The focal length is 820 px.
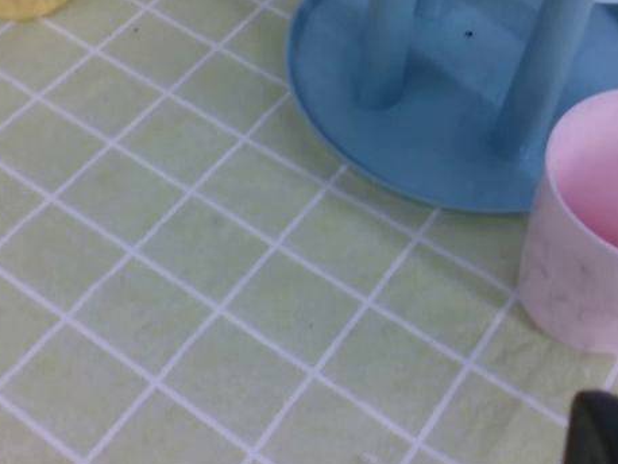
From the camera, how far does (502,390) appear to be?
0.33 m

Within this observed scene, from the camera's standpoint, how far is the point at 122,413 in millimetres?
316

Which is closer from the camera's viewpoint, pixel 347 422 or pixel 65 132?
pixel 347 422

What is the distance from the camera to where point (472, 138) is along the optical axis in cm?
39.3

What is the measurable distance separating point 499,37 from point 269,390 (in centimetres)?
23.0

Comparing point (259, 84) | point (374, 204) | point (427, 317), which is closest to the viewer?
point (427, 317)

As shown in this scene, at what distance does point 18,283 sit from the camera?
1.129ft

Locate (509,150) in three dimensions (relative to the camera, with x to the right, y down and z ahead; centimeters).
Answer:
(9.3, -3.8, 38.2)

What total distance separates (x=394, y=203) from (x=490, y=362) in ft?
0.28

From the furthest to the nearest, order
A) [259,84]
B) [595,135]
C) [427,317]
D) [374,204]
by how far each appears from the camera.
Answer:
[259,84], [374,204], [427,317], [595,135]

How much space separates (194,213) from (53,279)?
6.7 centimetres

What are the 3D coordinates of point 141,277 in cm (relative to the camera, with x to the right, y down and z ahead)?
(-7.2, 1.9, 34.8)

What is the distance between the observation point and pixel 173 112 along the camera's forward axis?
0.40m

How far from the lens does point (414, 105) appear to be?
1.323 ft

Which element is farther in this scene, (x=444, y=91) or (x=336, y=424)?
(x=444, y=91)

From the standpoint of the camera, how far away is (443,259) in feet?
1.17

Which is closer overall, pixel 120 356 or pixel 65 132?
pixel 120 356

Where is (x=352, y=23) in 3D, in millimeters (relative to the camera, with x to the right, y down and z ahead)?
(23, -110, 431)

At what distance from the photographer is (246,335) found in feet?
1.10

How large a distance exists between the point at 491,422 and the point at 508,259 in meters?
0.07

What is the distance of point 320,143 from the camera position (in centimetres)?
39.1

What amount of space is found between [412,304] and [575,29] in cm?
12.8

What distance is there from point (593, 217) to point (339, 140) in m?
0.12
